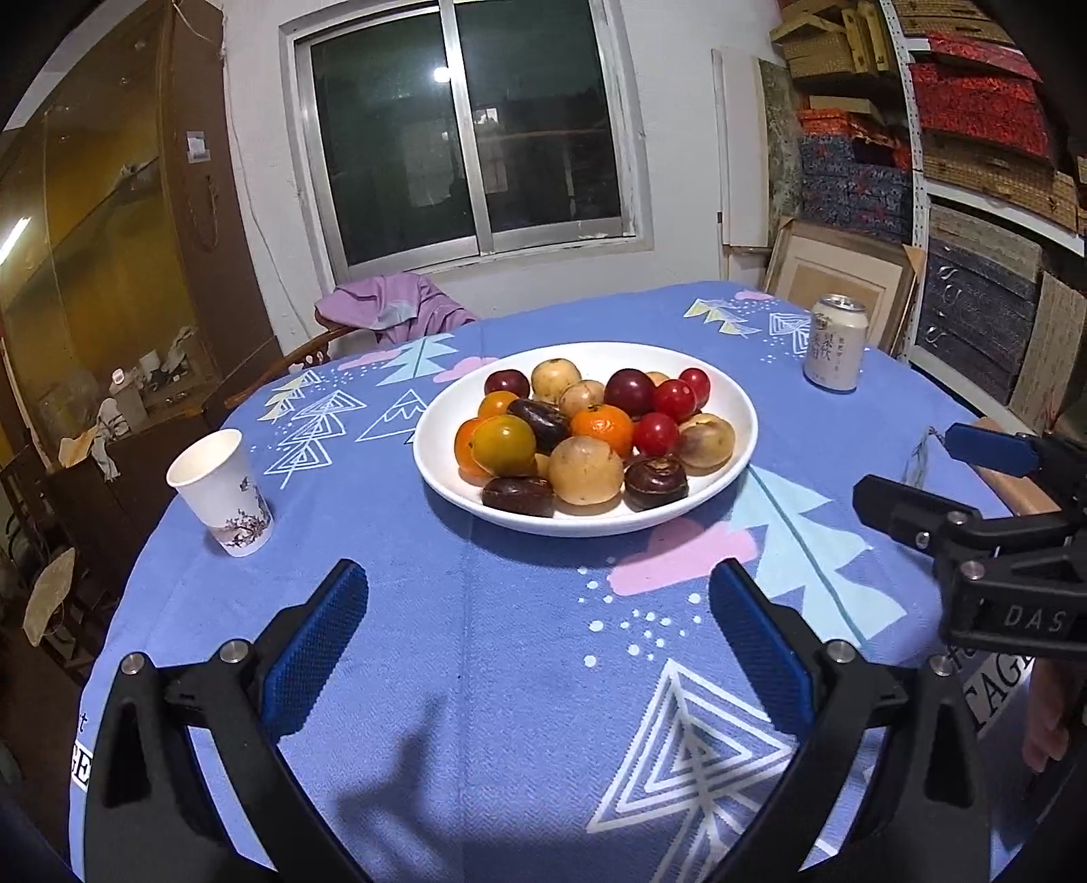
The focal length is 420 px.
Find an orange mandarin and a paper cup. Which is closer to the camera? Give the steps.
Orange mandarin: pixel (602, 424), depth ≈ 27.4 cm
Paper cup: pixel (221, 492), depth ≈ 23.5 cm
Depths: 23.5 < 27.4
Closer to the camera: paper cup
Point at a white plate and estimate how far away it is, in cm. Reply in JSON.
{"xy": [591, 357], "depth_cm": 40.6}
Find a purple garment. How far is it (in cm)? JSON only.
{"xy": [394, 310], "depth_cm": 103.3}
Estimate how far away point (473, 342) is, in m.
0.54
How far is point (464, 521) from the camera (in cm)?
27.5
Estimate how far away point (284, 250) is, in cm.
110.8
